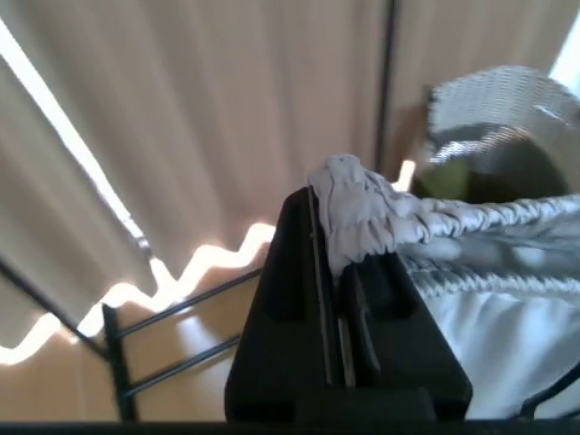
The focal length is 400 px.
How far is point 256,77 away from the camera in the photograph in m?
0.794

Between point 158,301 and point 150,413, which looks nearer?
point 150,413

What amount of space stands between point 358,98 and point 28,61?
67.3 cm

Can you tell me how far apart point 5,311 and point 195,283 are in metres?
0.453

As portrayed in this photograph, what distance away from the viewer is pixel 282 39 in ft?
2.515

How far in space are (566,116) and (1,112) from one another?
108.5 cm

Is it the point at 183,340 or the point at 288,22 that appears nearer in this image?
the point at 288,22

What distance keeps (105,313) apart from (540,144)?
1.191m

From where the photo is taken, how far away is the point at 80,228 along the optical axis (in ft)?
2.911

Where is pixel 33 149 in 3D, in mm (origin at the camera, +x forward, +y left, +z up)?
(711, 463, 124)

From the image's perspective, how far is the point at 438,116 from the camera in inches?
36.72

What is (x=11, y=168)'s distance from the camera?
742mm

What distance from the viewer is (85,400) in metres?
0.951

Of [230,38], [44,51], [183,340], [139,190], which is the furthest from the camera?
[183,340]

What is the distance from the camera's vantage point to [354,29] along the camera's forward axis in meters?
0.823

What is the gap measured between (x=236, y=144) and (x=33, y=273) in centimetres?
53.8

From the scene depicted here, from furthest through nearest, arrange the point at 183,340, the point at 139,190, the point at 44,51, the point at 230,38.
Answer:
the point at 183,340 > the point at 139,190 > the point at 230,38 > the point at 44,51

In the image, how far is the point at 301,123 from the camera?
3.089ft

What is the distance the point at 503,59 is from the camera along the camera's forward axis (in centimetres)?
108.1

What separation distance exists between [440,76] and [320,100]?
0.343 m

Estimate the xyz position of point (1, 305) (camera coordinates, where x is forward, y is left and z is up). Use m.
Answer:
(0.935, 0.684, -0.208)

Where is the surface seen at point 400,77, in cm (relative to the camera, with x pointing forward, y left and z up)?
(96.3, -27.2, 34.3)
